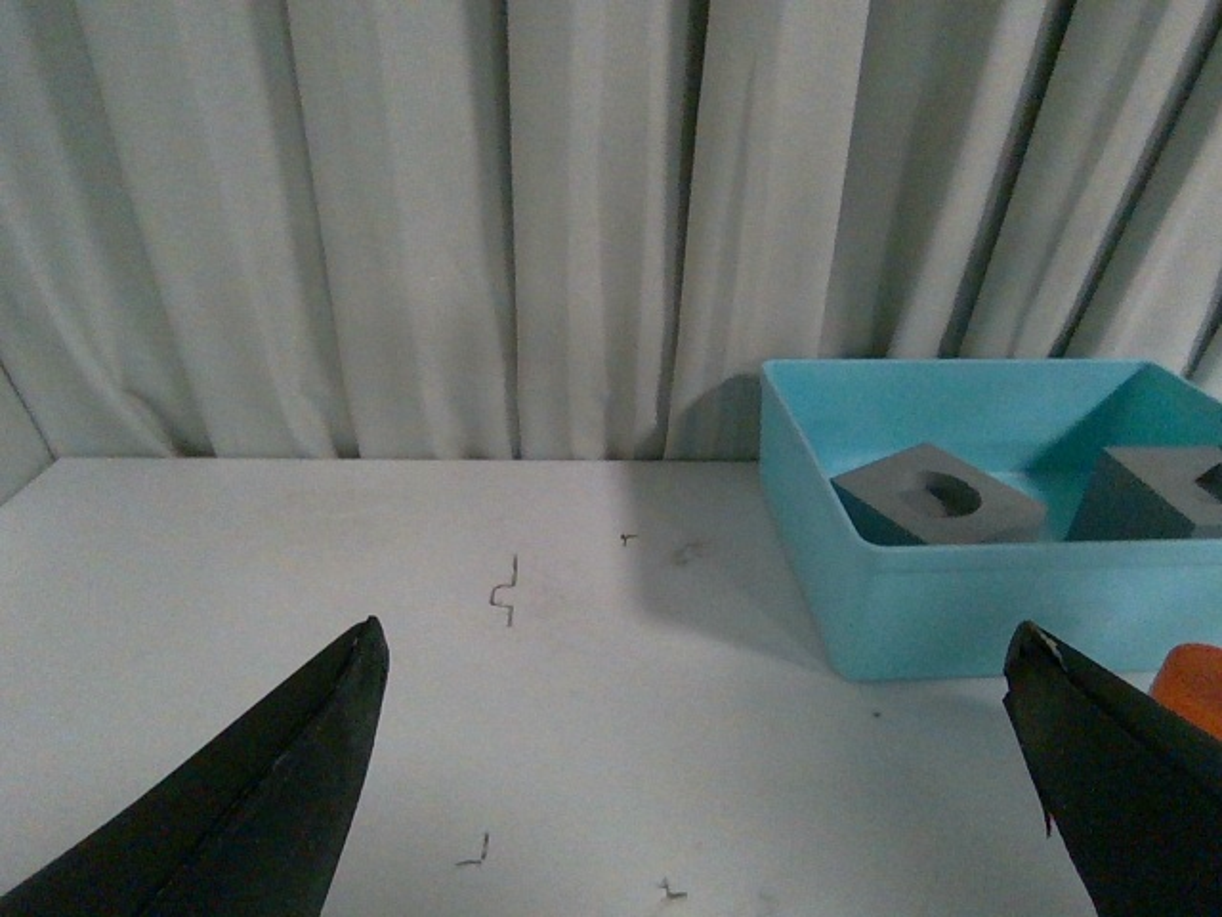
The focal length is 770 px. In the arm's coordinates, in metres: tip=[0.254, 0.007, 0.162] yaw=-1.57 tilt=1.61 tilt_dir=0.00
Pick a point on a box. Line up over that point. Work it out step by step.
Box: at (917, 608)
Spot straight below the gripper: below the image
Gap right in the image ≈ 0.162 m
Gap up in the image ≈ 0.240 m
Image right, in the arm's axes = (cos(yaw), sin(yaw)) = (cos(-1.57), sin(-1.57)) = (0.001, -1.000)
Image up, in the arm's axes = (-sin(yaw), cos(yaw)) = (1.000, 0.001)
Move = gap right · image right + gap up · image up = 0.162 · (0.001, -1.000) + 0.240 · (1.000, 0.001) = (0.240, -0.162) m
Target = tip + move = (0.254, 0.007) + (0.240, -0.162) = (0.494, -0.155) m
Length of the move = √(0.240² + (-0.162)²) = 0.290 m
Lined up before moving (within 0.02 m)? 0.290 ≥ 0.02, so no
